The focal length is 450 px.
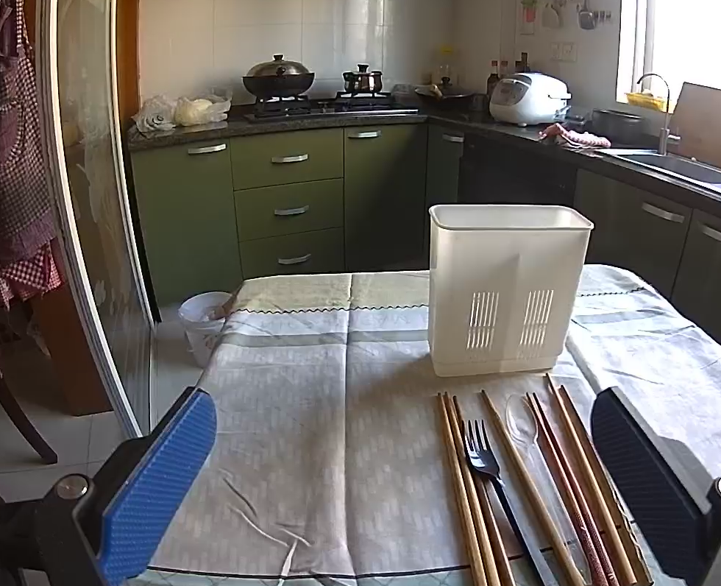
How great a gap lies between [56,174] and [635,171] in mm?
1328

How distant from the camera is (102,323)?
37.81 inches

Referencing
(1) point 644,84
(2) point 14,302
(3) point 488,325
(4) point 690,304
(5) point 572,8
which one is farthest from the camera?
(5) point 572,8

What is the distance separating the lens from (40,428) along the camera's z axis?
49.43 inches

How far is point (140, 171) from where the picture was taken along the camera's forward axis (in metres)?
1.562

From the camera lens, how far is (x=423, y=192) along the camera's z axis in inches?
81.56

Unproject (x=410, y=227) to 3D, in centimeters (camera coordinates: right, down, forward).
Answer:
(23.9, -31.1, 214.1)

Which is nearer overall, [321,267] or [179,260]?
[179,260]

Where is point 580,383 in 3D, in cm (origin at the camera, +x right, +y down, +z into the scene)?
(22.1, 9.5, 41.6)

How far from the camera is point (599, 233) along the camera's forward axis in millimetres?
1153

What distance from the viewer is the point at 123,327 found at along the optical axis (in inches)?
47.53

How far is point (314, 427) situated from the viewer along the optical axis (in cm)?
38.5

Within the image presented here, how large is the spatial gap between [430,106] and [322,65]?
0.626m

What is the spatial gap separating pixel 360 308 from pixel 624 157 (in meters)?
1.123

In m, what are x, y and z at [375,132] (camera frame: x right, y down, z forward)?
(0.057, -0.684, 1.850)

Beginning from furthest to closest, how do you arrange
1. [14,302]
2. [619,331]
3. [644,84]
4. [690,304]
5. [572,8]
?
[572,8] → [644,84] → [14,302] → [690,304] → [619,331]

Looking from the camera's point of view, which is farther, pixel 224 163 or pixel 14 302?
pixel 224 163

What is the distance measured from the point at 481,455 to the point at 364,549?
0.124 metres

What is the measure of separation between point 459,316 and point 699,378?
296mm

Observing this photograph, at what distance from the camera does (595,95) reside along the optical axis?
1.615m

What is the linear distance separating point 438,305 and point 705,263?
862 mm

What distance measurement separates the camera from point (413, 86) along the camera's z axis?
7.413ft
